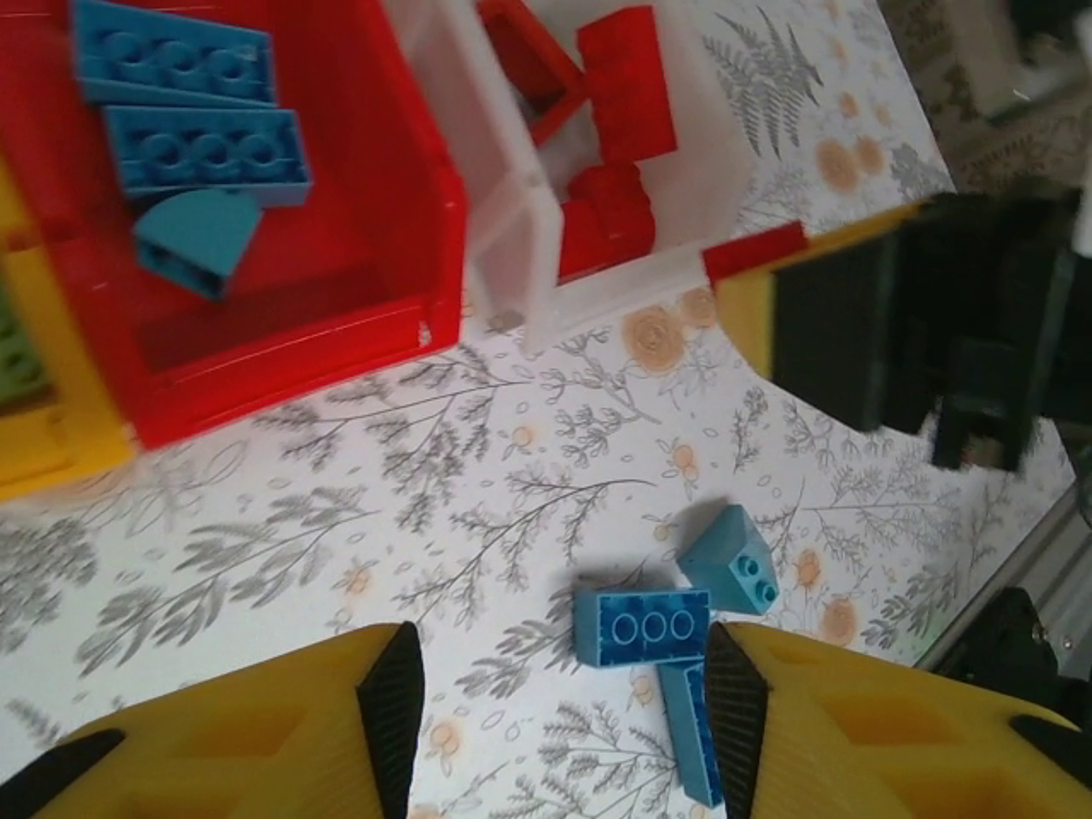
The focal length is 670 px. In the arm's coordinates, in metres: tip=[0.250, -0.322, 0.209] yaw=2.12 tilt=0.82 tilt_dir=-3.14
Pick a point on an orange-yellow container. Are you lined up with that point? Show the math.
Orange-yellow container: at (50, 453)
Where the gripper would land if lowered straight down: (322, 598)
Error right in the picture ≈ -0.087 m
Error up in the picture ≈ 0.045 m
Picture right, in the arm's axes = (cos(yaw), sin(yaw)) = (cos(2.12), sin(2.12)) = (-0.522, 0.853)
Picture up, in the arm's axes = (-sin(yaw), cos(yaw)) = (-0.853, -0.522)
Move = error right × picture right + error up × picture up = -0.087 × (-0.522, 0.853) + 0.045 × (-0.853, -0.522) = (0.007, -0.098) m
Goal = tip + move = (0.250, -0.322) + (0.007, -0.098) = (0.257, -0.420) m
Length of the move = √(0.007² + (-0.098)²) = 0.098 m
Lined up (within 0.02 m)? 0.098 ≥ 0.02, so no
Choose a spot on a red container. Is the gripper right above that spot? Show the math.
Red container: at (290, 352)
Where the gripper would land if lowered straight down: (322, 598)
Error right in the picture ≈ -0.024 m
Error up in the picture ≈ 0.084 m
Picture right, in the arm's axes = (cos(yaw), sin(yaw)) = (cos(2.12), sin(2.12)) = (-0.522, 0.853)
Picture up, in the arm's axes = (-sin(yaw), cos(yaw)) = (-0.853, -0.522)
Move = error right × picture right + error up × picture up = -0.024 × (-0.522, 0.853) + 0.084 × (-0.853, -0.522) = (-0.059, -0.064) m
Goal = tip + move = (0.250, -0.322) + (-0.059, -0.064) = (0.191, -0.386) m
Length of the move = √((-0.059)² + (-0.064)²) = 0.087 m
Lined up (within 0.02 m)? 0.087 ≥ 0.02, so no
